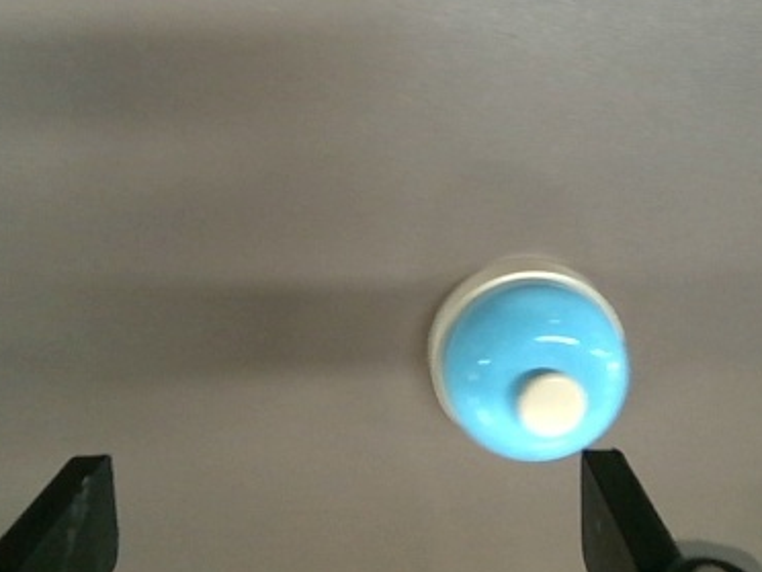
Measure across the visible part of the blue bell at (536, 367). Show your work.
True span ~ 6.4 cm
Edges: (456, 287), (603, 433)
Span in the image = sqrt((603 - 456)**2 + (433 - 287)**2) = 207 px
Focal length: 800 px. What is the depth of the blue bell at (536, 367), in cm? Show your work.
Depth = focal length * true span / span in the image = 800 * 6.4 / 207 = 24.7 cm
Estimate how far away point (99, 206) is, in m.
0.256
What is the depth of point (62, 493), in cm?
13.1
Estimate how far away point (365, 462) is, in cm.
27.7
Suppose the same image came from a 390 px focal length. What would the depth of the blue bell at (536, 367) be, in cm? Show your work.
Depth = focal length * true span / span in the image = 390 * 6.4 / 207 = 12.1 cm
